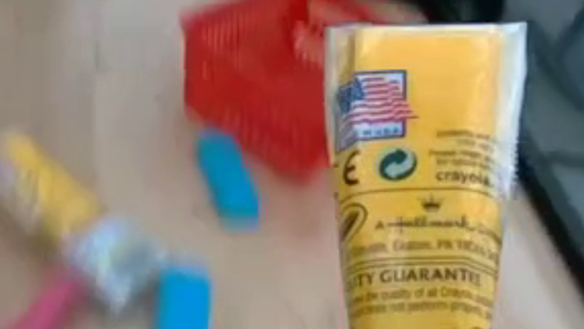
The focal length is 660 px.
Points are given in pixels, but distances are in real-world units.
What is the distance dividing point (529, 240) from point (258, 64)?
21.5 centimetres

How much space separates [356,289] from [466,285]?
14 mm

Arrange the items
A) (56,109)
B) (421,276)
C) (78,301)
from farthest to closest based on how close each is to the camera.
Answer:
(56,109) → (78,301) → (421,276)

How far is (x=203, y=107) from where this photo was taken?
39.4 cm

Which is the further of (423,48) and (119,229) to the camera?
(119,229)

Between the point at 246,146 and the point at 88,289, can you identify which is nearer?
the point at 88,289

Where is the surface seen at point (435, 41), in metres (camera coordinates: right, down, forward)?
(0.020, -0.017, 0.095)

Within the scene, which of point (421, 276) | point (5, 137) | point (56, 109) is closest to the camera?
point (421, 276)

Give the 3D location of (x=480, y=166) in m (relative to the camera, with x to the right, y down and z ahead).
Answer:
(0.025, 0.000, 0.088)

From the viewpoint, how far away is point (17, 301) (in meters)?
0.272

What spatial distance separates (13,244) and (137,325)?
6.5 cm

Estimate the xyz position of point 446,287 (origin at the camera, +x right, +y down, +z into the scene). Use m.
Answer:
(0.020, 0.015, 0.082)

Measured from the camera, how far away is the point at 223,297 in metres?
0.309

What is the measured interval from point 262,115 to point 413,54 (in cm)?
27.9

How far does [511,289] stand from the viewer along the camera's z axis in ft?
1.268

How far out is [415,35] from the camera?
9.5 centimetres

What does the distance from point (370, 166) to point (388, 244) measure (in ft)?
0.036

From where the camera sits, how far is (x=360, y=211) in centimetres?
8.9

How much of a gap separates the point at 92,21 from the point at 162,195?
157 millimetres

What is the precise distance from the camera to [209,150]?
0.371 metres

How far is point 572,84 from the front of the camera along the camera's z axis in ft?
9.396

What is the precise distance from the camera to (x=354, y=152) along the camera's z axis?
9.1 centimetres

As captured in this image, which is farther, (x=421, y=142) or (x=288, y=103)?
(x=288, y=103)
